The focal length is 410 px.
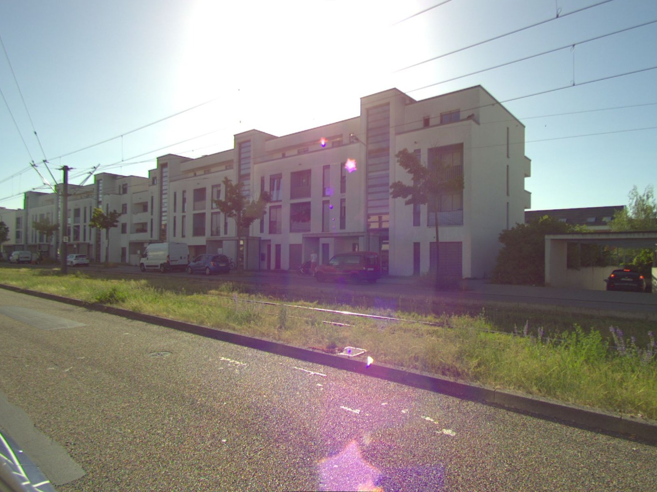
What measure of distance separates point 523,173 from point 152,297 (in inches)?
1277

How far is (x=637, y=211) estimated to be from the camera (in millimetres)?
49257

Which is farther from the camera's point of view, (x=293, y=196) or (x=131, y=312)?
(x=293, y=196)

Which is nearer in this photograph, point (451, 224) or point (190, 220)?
point (451, 224)

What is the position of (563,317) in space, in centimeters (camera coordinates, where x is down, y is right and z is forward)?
(167, 570, 987)

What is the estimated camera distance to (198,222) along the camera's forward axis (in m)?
46.4

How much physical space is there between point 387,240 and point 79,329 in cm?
2547

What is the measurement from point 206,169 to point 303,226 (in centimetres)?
1892

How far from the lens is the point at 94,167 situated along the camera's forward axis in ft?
93.0

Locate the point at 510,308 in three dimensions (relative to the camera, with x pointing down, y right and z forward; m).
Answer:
(1.74, 5.21, 11.67)

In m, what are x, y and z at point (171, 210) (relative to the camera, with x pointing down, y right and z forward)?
(-4.09, -18.72, 48.91)

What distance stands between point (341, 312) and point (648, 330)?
645 centimetres

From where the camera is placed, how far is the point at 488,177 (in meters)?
27.8

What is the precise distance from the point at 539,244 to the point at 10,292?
23.8 meters

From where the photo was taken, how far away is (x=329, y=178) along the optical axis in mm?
32984

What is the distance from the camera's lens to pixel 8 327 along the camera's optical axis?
26.5 feet

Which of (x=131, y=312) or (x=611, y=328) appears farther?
(x=131, y=312)

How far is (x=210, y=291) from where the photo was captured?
16081 millimetres

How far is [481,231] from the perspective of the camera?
87.6 ft

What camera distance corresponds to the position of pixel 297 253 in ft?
116

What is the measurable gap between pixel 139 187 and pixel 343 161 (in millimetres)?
40088

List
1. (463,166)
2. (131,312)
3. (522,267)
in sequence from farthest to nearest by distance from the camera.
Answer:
(463,166) → (522,267) → (131,312)

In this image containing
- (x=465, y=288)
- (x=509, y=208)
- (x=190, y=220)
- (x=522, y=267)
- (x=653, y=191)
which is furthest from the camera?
(x=653, y=191)
